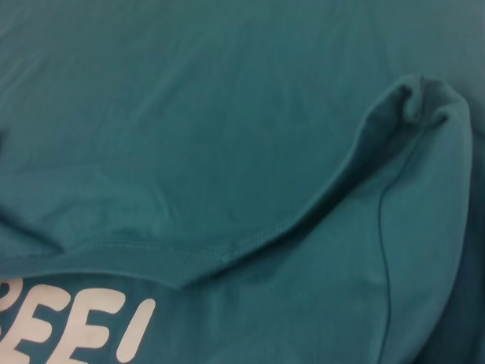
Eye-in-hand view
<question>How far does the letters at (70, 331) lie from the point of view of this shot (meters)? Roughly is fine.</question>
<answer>Depth: 0.28 meters.</answer>
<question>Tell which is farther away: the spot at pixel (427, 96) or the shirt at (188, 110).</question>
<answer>That's the shirt at (188, 110).</answer>
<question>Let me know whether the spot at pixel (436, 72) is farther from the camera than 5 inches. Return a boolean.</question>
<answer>True</answer>
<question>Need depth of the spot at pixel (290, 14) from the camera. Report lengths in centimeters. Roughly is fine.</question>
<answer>It's roughly 36 centimeters from the lens.</answer>
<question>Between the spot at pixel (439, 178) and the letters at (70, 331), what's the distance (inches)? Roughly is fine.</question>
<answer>It's about 9 inches.</answer>
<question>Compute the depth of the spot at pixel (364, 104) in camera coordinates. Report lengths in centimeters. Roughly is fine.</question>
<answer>It's 29 centimeters away.</answer>
